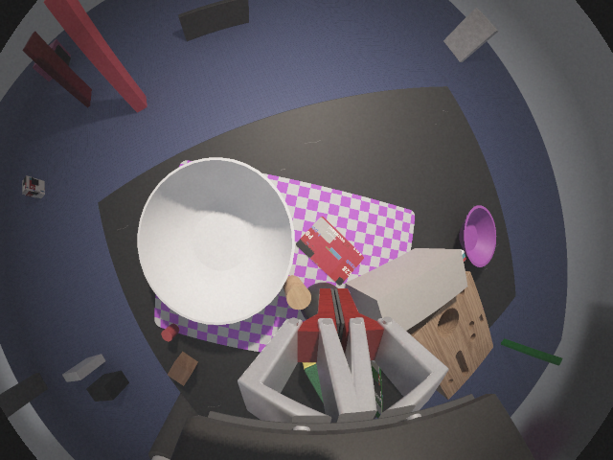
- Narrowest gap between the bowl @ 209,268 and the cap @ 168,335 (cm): 6
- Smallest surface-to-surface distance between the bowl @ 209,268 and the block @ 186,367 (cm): 9
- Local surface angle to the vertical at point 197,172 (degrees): 26
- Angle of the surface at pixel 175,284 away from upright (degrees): 35
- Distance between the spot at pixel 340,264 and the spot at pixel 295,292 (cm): 10
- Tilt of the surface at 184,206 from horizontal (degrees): 44
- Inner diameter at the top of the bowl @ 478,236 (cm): 10
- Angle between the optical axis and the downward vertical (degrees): 10
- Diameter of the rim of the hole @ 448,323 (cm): 4
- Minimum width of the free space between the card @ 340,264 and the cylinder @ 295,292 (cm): 3
